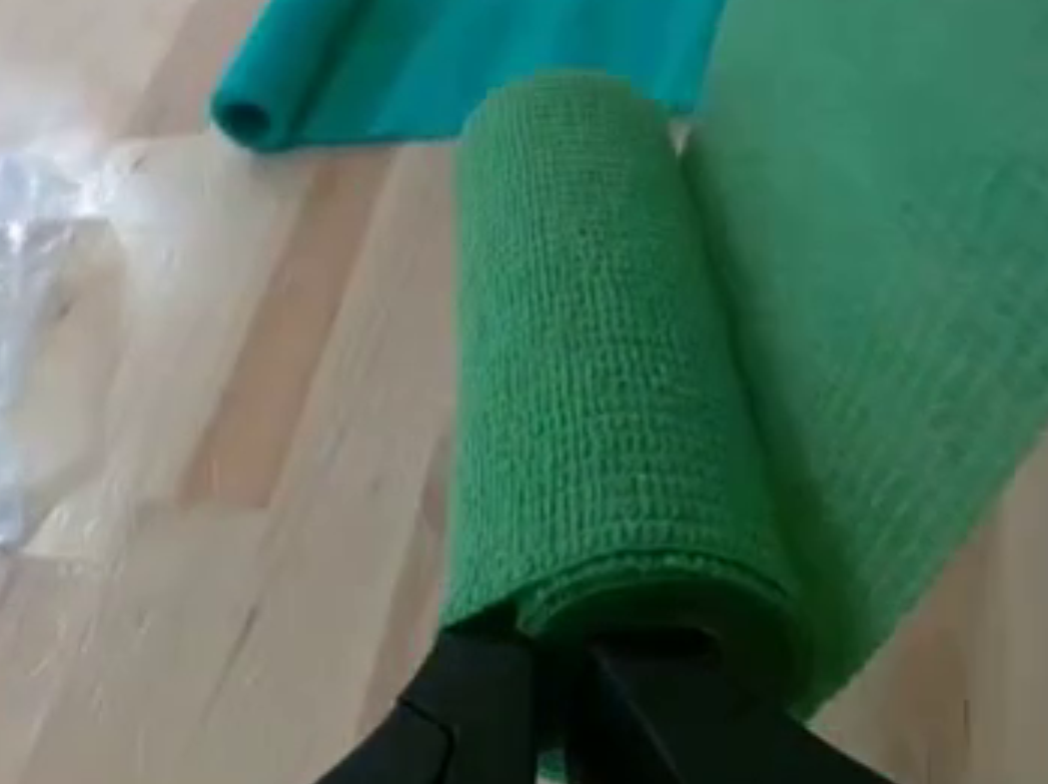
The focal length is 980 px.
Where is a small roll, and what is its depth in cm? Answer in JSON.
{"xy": [262, 97], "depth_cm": 34.1}
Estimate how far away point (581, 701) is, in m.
0.086
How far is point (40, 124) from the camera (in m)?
0.425
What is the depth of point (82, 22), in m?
0.463
